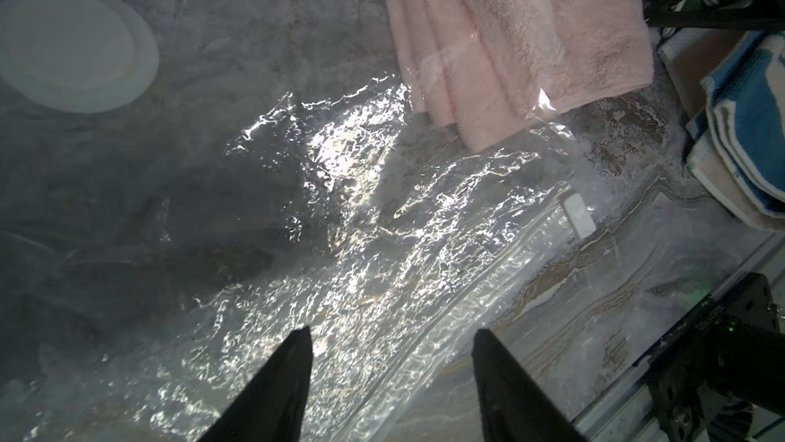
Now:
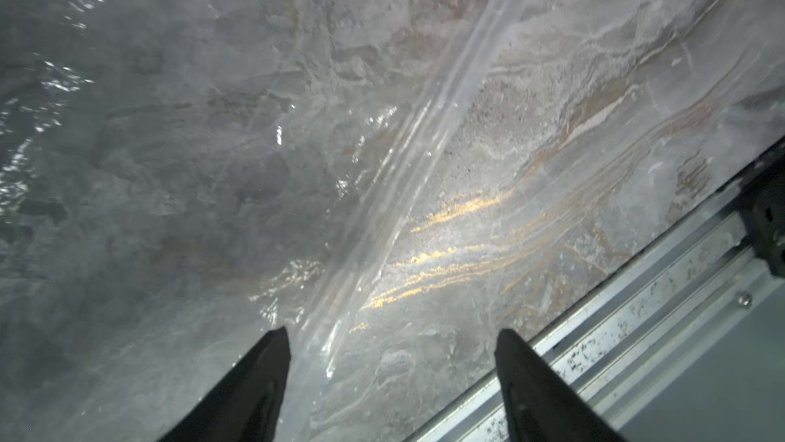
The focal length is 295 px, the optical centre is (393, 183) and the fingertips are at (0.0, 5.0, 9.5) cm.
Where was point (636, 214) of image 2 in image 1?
[570, 385]
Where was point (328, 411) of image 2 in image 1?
out of view
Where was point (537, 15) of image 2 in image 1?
[506, 203]
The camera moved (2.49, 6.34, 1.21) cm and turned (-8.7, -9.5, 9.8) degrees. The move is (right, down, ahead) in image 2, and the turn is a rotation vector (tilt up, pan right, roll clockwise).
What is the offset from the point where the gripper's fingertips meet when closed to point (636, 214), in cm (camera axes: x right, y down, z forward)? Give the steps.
In image 1: (570, 385)
Lens distortion: small, but non-square pixels can throw off triangulation
Estimated depth ≈ 20.5 cm
Right of the camera = (x - centre x) × depth / focal length = (636 - 393) × 20.5 / 295 = 16.9 cm
Down from the camera = (y - centre y) × depth / focal length = (214 - 183) × 20.5 / 295 = 2.2 cm
Offset = (right, down, depth) - fingertips = (16.9, 2.2, 20.5) - (0.0, 5.0, 9.5) = (16.9, -2.8, 11.0) cm
Would the fingertips close on that exact spot? no
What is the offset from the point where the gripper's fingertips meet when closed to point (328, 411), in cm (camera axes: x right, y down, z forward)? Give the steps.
In image 1: out of view, so can't triangulate
Estimated depth ≈ 17.2 cm
Right of the camera ≈ -3.8 cm
Down from the camera ≈ 12.5 cm
Offset = (right, down, depth) - fingertips = (-3.8, 12.5, 17.2) - (0.0, 5.0, 9.5) = (-3.8, 7.5, 7.7) cm
Would the fingertips close on that exact spot? no
